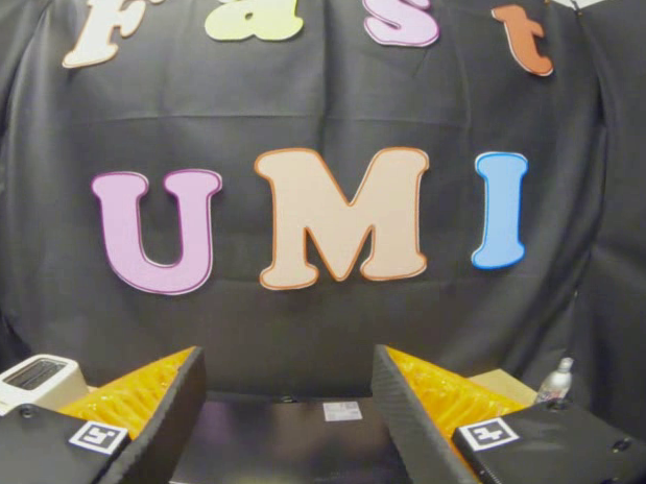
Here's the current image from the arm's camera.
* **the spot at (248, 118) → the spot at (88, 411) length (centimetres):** 63.3
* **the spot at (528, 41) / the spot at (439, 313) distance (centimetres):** 90.6
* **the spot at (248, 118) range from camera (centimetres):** 60.6
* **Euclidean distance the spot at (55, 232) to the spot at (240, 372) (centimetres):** 53.8
